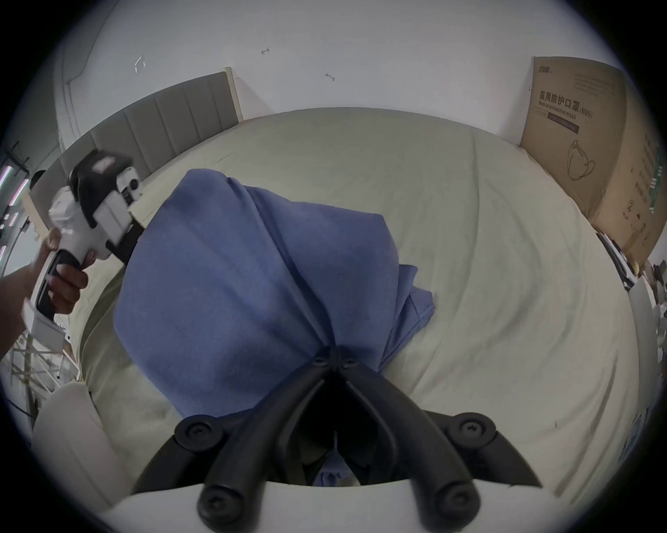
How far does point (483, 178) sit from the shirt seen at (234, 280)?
0.35m

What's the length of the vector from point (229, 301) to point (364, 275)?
0.09m

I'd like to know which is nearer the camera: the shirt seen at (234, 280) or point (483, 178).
The shirt seen at (234, 280)

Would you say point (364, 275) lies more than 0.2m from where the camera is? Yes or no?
No

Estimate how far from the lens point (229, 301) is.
0.11m

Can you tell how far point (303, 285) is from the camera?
0.12m

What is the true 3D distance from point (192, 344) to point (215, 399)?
0.04m

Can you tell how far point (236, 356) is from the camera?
0.10m

